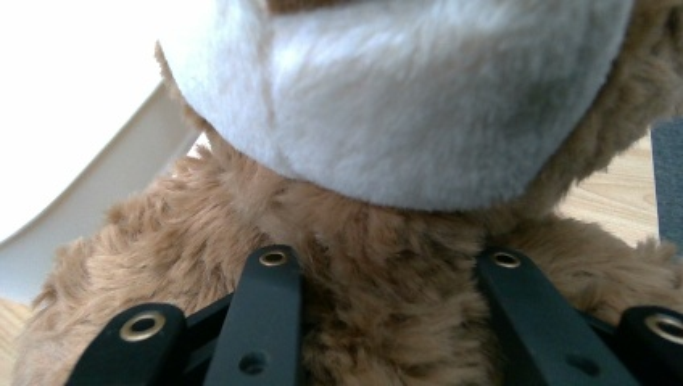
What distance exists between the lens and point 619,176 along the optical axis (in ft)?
0.784

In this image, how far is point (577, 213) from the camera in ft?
0.753

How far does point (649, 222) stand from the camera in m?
0.219

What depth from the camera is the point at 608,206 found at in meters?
0.229

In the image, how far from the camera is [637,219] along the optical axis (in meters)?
0.221
